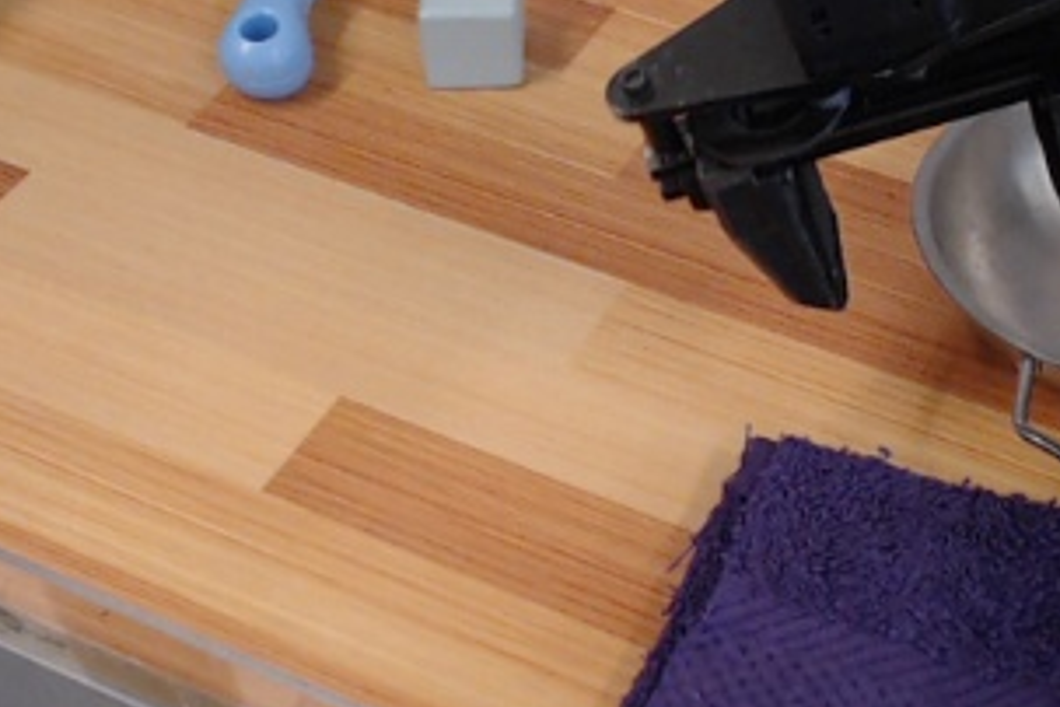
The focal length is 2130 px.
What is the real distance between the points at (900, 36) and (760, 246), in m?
0.057
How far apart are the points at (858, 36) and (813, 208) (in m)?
0.060
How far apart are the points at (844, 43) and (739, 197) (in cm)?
4.0
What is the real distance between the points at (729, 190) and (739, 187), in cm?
0.2
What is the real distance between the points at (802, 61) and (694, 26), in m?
0.028
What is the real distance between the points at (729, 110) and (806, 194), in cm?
3.1
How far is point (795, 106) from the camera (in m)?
0.396
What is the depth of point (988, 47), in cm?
38.9
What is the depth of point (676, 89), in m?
0.383
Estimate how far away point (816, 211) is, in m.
0.422
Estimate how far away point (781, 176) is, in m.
0.392
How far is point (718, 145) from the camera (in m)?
0.392
